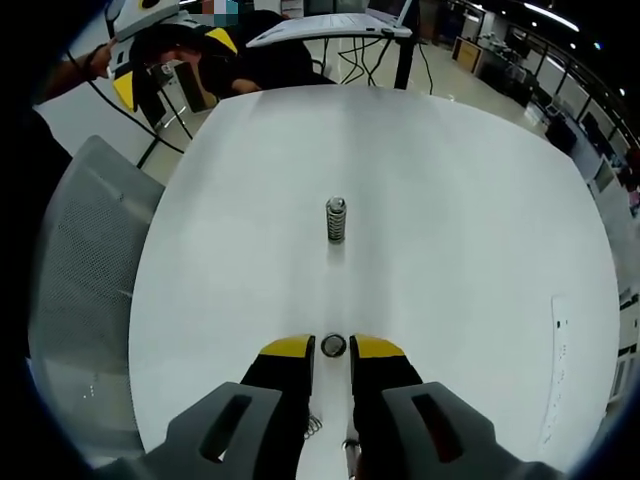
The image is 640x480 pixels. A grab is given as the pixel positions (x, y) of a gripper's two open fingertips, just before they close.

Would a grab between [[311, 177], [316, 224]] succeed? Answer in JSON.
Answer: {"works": false, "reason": "finger_hits_object"}

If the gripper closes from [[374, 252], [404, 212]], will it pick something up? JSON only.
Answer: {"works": false, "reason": "misses"}

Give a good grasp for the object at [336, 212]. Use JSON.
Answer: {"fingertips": [[332, 196], [339, 257]]}

